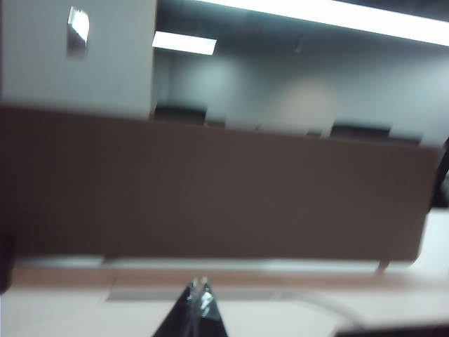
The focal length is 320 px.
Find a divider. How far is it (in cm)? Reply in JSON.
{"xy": [211, 185], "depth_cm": 70.3}
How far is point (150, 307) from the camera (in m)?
0.572
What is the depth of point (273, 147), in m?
0.694
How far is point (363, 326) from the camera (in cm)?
57.6
